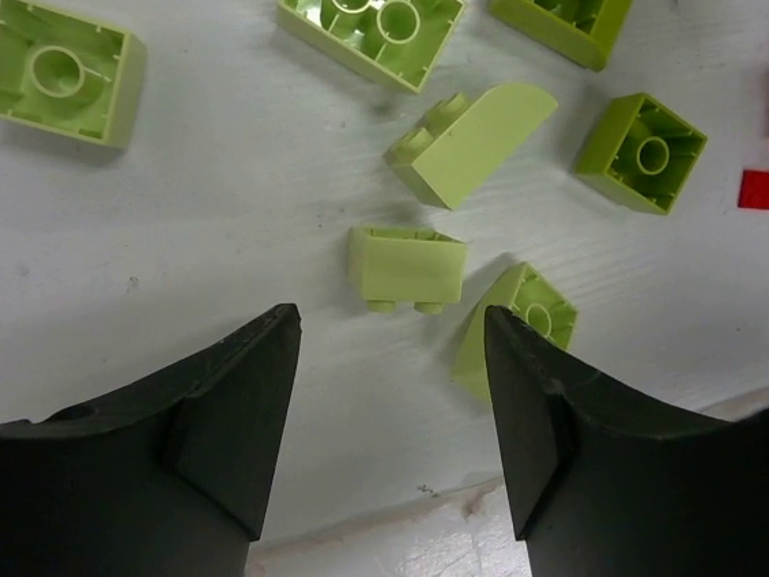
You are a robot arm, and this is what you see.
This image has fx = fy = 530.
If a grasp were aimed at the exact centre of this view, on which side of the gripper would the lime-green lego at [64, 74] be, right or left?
Left.
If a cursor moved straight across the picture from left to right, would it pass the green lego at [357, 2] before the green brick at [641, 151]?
Yes.
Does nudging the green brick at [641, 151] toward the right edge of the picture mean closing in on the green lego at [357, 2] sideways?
No.
